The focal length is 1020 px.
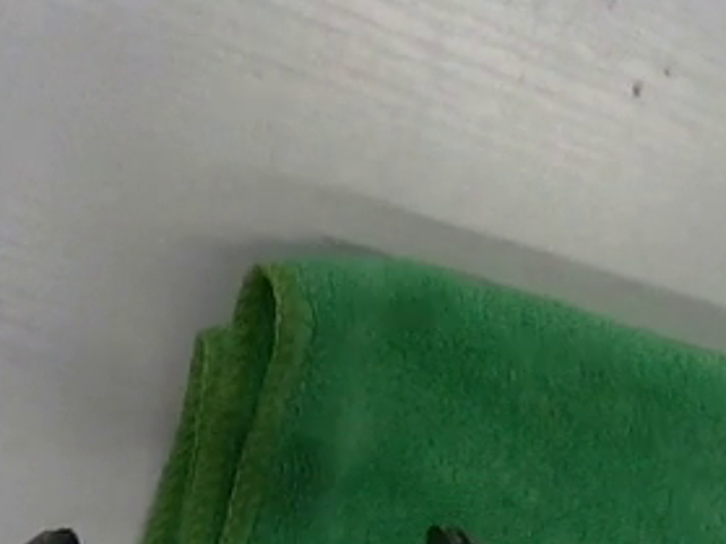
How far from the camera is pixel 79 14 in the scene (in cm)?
17.8

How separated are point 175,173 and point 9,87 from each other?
1.27 inches

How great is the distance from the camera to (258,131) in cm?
18.7

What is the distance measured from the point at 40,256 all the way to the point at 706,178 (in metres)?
0.129

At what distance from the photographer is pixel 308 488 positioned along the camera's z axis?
0.185 metres

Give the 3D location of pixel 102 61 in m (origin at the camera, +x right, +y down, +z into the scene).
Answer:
(-0.046, -0.037, 0.180)

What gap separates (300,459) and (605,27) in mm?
98

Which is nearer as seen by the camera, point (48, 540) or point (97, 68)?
point (48, 540)

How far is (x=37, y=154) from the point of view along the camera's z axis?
181 mm

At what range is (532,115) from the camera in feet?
0.645

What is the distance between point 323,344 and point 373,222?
0.029 metres

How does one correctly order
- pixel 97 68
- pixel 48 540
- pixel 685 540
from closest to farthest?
pixel 48 540, pixel 97 68, pixel 685 540

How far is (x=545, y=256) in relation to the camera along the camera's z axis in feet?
0.665

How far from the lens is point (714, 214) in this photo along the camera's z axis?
0.207 m

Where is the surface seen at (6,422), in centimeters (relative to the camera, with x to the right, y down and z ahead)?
(-6.8, 2.9, 18.9)

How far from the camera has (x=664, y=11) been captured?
19.7cm

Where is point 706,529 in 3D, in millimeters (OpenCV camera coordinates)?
(69, 52, 202)

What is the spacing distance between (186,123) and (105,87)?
15mm

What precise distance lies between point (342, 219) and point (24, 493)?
0.081 m

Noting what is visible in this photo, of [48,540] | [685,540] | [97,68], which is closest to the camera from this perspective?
[48,540]

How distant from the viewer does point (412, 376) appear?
18.6 cm

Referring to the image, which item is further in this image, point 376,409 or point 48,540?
point 376,409
